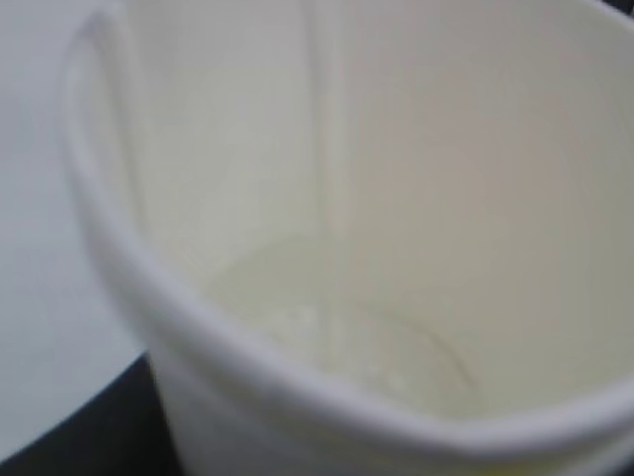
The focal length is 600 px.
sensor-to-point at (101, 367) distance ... 243 millimeters
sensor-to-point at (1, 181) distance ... 327 millimeters
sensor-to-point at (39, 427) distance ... 223 millimeters
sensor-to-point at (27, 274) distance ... 278 millimeters
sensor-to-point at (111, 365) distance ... 244 millimeters
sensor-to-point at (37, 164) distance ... 341 millimeters
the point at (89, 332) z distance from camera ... 256 millimeters
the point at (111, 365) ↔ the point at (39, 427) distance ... 33 millimeters
